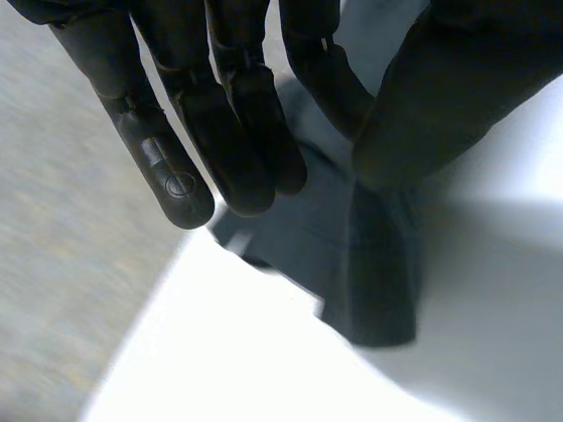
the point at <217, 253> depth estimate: 46.3cm.
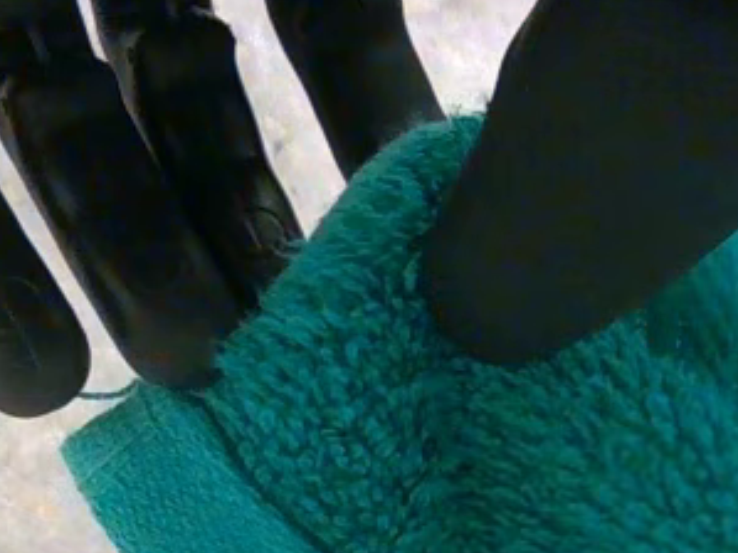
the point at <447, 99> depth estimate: 78.1cm.
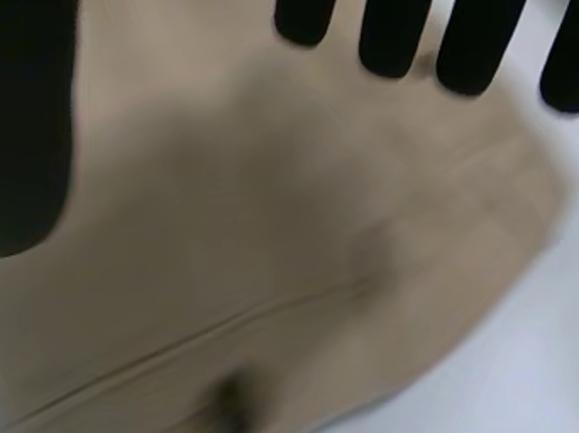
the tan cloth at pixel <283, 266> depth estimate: 28.8cm.
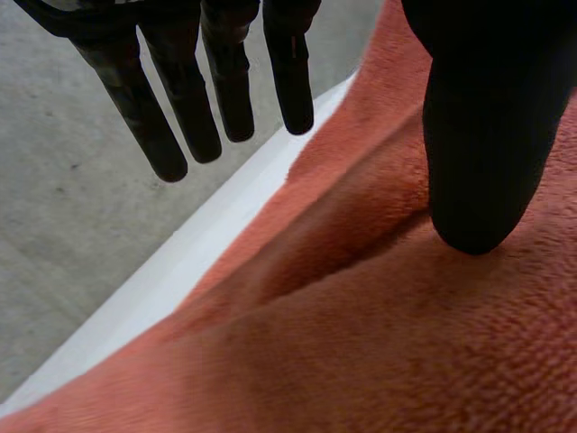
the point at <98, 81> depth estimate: 54.9cm.
